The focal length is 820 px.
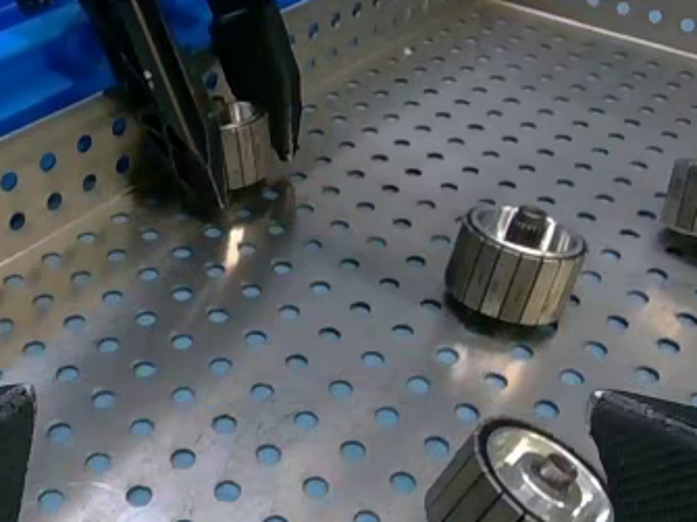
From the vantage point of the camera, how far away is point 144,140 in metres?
0.28

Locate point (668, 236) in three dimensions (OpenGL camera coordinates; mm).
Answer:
(103, 7, -289)

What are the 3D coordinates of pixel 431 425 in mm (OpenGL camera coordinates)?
(21, -42, -211)

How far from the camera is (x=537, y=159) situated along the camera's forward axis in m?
0.32

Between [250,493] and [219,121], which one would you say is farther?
[219,121]

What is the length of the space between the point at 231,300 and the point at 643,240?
0.14 meters

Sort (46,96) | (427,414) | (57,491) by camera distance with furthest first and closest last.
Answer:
(46,96) > (427,414) > (57,491)

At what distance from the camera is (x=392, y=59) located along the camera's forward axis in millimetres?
386

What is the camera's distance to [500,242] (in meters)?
0.23

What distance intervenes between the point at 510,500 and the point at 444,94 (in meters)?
0.23

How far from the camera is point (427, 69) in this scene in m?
0.38

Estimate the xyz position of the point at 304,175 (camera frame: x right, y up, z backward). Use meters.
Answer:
(-0.017, 0.030, -0.301)

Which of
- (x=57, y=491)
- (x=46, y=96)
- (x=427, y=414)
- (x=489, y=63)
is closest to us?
(x=57, y=491)

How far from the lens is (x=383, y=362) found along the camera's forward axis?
0.23 m

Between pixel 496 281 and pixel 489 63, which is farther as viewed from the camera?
pixel 489 63

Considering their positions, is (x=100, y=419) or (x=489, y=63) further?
(x=489, y=63)

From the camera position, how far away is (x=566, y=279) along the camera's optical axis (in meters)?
0.23

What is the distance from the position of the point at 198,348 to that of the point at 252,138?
85 millimetres

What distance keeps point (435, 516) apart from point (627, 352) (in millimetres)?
91

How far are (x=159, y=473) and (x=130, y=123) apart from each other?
130 mm

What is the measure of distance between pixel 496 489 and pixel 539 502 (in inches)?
0.40

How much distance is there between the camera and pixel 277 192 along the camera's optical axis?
0.29 meters

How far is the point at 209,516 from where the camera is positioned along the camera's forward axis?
18.1cm
